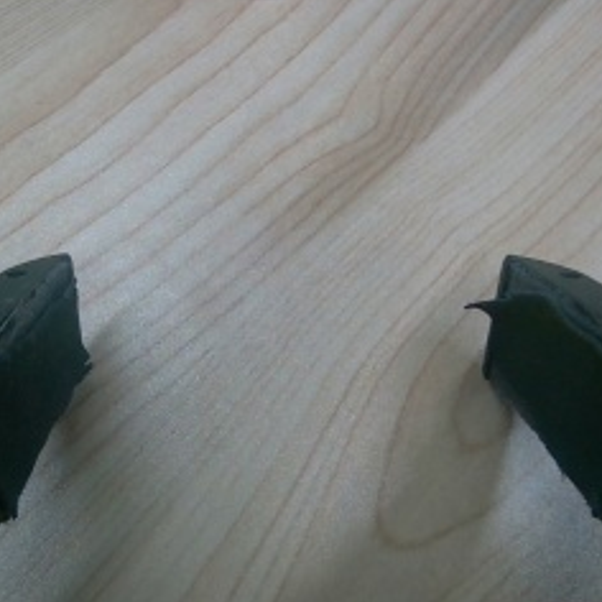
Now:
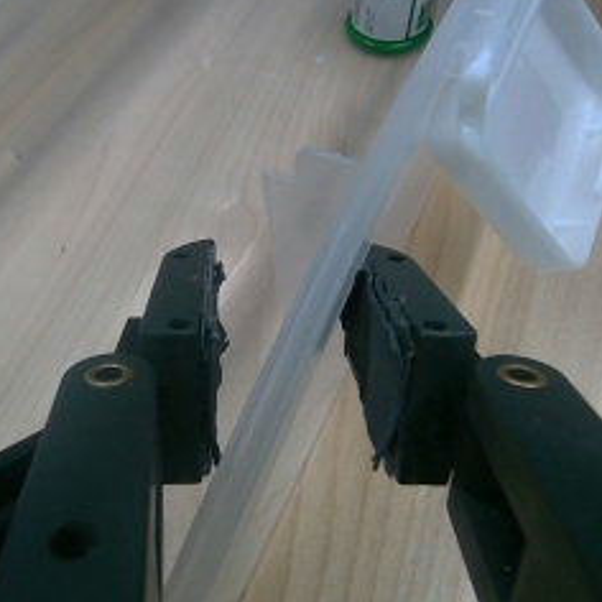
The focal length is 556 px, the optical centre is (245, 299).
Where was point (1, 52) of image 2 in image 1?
out of view
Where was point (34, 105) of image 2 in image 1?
out of view
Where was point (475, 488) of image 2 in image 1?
on the gripper
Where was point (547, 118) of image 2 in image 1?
out of view
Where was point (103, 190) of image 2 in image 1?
out of view
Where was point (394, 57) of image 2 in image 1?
out of view
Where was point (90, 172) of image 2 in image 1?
out of view
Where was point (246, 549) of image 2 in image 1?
out of view
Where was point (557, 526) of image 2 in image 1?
on the gripper
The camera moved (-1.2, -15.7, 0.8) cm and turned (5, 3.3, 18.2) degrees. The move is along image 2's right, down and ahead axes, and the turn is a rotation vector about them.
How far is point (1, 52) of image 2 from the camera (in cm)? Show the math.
Same point in image 1: out of view, so can't triangulate
Depth by eye ~ 28.0 cm
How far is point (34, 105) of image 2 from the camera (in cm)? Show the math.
Same point in image 1: out of view, so can't triangulate
Depth by eye ~ 25.6 cm
